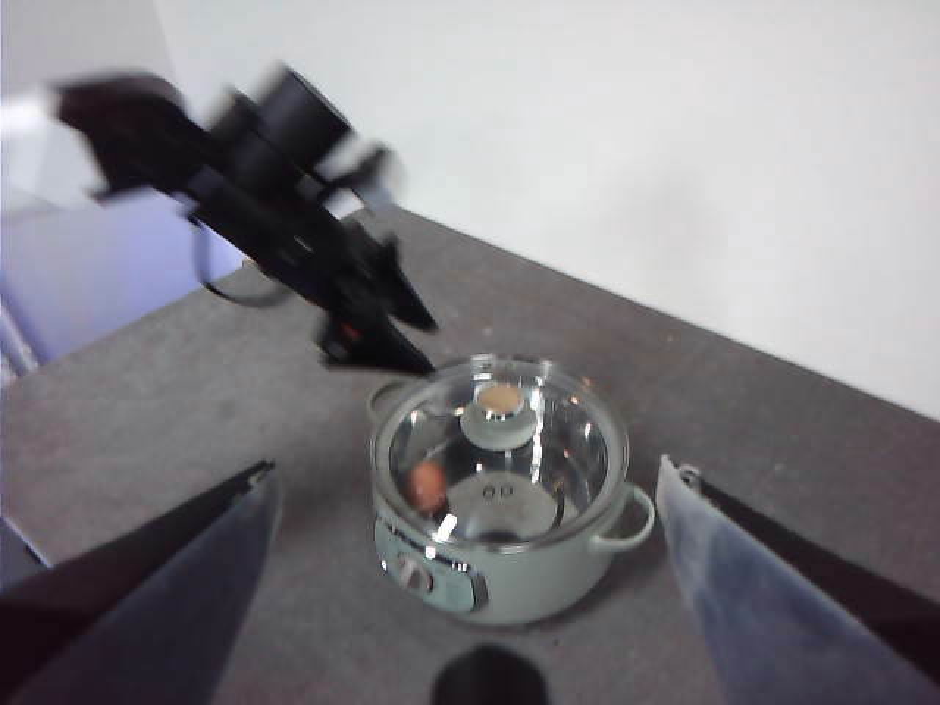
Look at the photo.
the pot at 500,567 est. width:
9.7 inches
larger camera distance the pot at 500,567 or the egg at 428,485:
the egg
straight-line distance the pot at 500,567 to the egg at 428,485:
5.6 inches
